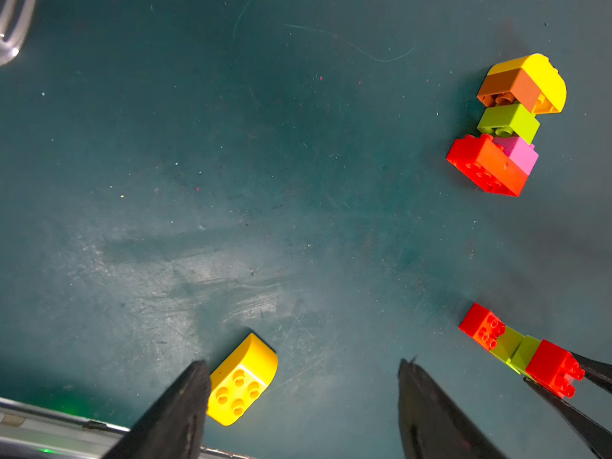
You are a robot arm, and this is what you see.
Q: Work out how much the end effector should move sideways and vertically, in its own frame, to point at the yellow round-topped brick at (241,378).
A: 46 mm to the left, 97 mm down
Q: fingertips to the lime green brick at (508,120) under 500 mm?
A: yes
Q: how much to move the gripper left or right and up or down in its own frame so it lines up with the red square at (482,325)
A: 177 mm to the right, 127 mm down
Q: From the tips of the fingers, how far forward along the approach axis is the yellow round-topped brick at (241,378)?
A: about 70 mm
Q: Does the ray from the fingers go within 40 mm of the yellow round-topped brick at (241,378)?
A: no
